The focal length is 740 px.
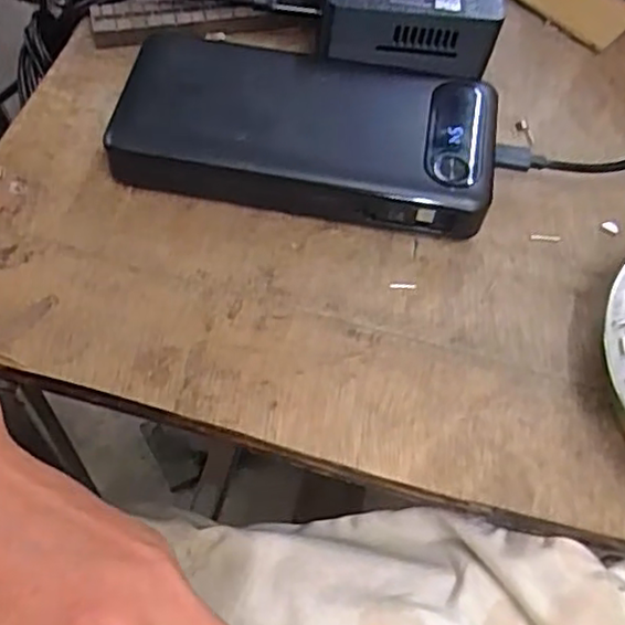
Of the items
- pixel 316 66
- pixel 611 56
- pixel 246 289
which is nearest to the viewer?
pixel 246 289

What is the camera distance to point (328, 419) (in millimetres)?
264

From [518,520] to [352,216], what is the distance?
0.421ft

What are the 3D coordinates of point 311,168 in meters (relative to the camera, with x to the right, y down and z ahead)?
(0.000, -0.056, 0.287)

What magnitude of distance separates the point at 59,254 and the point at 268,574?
14.5 cm

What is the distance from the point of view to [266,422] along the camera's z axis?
0.861ft

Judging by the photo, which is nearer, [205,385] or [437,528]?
[205,385]

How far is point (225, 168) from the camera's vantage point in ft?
0.946

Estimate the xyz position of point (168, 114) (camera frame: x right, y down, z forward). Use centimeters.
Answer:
(-5.9, -8.1, 30.0)

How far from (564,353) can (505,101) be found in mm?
126

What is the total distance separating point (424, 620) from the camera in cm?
25.7

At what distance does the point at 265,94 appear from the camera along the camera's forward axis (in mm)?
306

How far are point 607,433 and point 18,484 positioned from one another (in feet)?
0.645

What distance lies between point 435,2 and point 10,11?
361mm

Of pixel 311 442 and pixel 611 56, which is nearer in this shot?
pixel 311 442

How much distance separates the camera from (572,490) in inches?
10.10

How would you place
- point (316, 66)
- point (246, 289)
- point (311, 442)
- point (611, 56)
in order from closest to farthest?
point (311, 442)
point (246, 289)
point (316, 66)
point (611, 56)

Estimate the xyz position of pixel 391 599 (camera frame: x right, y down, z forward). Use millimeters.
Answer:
(27, 99, 263)

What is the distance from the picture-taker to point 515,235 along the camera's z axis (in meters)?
0.307

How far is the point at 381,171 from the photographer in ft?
0.945

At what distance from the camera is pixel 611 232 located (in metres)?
0.311

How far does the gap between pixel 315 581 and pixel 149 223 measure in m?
0.151

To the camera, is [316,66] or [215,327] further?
[316,66]
